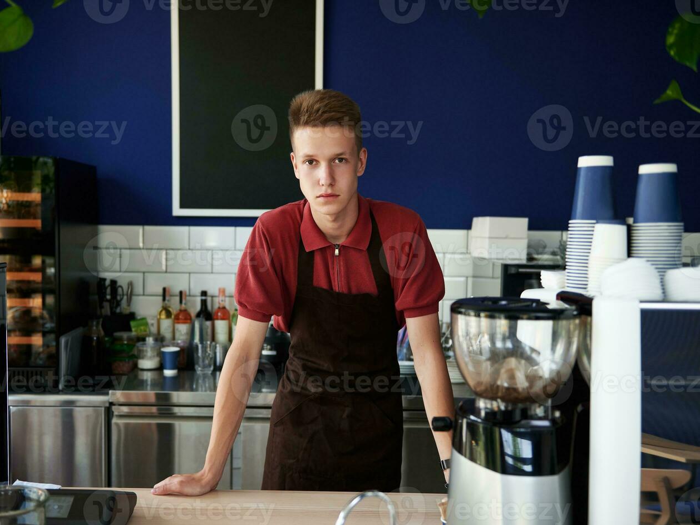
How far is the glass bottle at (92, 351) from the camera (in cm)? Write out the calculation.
Edges: (94, 318), (93, 377)
Actual size: about 28.9 cm
Size in the image = sqrt((94 - 93)^2 + (377 - 318)^2) = 59 px
Focal length: about 660 px
Depth = focal length * actual size / size in the image = 660 * 28.9 / 59 = 323.3 cm
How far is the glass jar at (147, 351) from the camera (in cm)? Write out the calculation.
Edges: (149, 336), (149, 370)
Actual size: about 17.1 cm
Size in the image = 370 - 336 = 34 px
Depth = focal length * actual size / size in the image = 660 * 17.1 / 34 = 331.9 cm
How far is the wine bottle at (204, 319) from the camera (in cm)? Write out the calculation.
Edges: (202, 290), (204, 340)
Actual size: about 26.5 cm
Size in the image = sqrt((204 - 202)^2 + (340 - 290)^2) = 50 px
Depth = focal length * actual size / size in the image = 660 * 26.5 / 50 = 349.8 cm
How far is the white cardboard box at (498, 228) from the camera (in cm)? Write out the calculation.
Edges: (471, 227), (527, 228)
Actual size: about 26.8 cm
Size in the image = sqrt((527 - 471)^2 + (228 - 227)^2) = 56 px
Depth = focal length * actual size / size in the image = 660 * 26.8 / 56 = 315.9 cm
